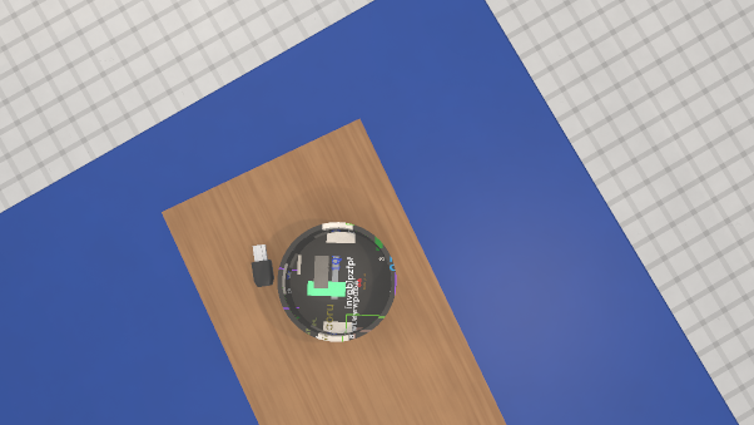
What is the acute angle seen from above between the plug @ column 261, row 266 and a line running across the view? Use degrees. 81 deg
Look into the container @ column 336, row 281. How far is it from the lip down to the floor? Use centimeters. 5 cm
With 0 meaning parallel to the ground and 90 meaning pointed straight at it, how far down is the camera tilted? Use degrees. 85 deg
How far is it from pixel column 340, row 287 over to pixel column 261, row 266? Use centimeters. 8 cm
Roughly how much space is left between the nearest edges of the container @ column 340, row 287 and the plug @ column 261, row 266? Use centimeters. 1 cm
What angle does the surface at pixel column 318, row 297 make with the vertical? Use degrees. 90 deg
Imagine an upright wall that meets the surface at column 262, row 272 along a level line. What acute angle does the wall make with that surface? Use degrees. 89 deg
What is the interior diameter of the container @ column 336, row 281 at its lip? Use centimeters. 10 cm
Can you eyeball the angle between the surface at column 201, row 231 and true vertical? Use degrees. 90 deg
